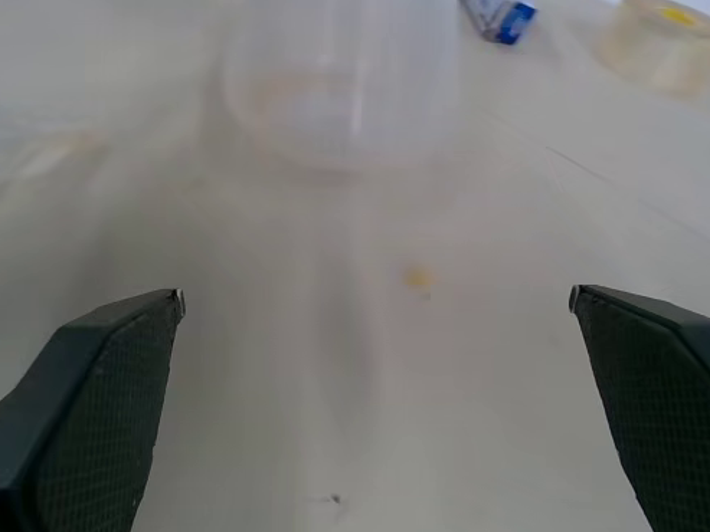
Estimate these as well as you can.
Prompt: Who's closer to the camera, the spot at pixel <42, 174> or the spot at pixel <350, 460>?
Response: the spot at pixel <350, 460>

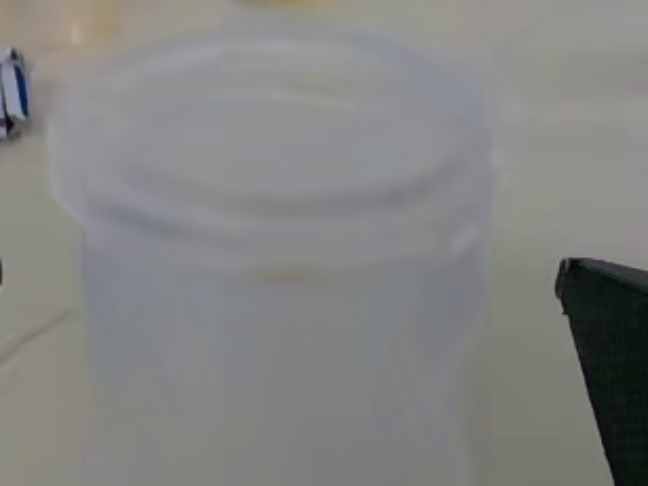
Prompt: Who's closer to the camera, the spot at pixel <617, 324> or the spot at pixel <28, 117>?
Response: the spot at pixel <617, 324>

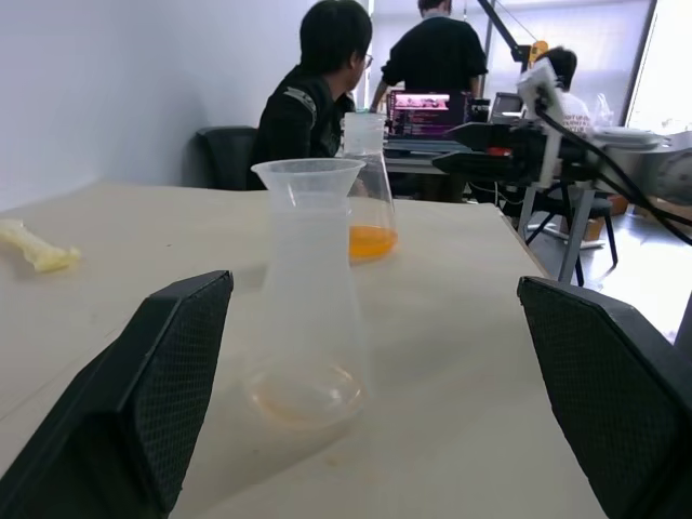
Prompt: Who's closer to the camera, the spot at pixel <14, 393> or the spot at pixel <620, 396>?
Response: the spot at pixel <620, 396>

